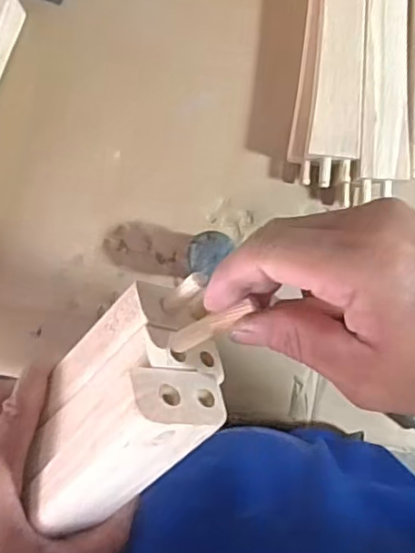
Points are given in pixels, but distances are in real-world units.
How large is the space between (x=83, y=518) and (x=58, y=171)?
1.198ft

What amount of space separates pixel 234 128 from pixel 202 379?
36.9 cm

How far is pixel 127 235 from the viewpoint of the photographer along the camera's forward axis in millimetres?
608

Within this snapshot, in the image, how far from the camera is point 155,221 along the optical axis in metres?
0.609

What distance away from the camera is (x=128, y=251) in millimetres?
607

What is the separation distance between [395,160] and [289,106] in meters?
0.126

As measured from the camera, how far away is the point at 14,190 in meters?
0.595

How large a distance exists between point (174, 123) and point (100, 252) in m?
0.152

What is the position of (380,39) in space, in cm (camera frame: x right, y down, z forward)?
(16.5, -22.7, 55.5)

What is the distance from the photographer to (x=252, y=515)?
35.3 cm

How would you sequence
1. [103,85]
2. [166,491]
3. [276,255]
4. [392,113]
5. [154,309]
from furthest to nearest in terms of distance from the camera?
[103,85]
[392,113]
[166,491]
[154,309]
[276,255]

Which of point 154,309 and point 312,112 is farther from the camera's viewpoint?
point 312,112

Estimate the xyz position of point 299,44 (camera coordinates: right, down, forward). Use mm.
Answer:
(96, -242, 611)

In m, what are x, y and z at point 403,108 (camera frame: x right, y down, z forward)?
(0.186, -0.160, 0.554)

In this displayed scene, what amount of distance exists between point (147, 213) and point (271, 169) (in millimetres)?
133

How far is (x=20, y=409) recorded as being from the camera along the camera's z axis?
1.167 ft

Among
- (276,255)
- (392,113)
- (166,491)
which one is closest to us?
(276,255)

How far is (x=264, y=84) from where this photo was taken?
2.016ft

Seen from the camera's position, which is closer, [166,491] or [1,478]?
[1,478]

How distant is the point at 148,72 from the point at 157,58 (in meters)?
0.017

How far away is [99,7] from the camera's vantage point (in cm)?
60.4

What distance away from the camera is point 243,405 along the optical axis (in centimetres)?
59.9
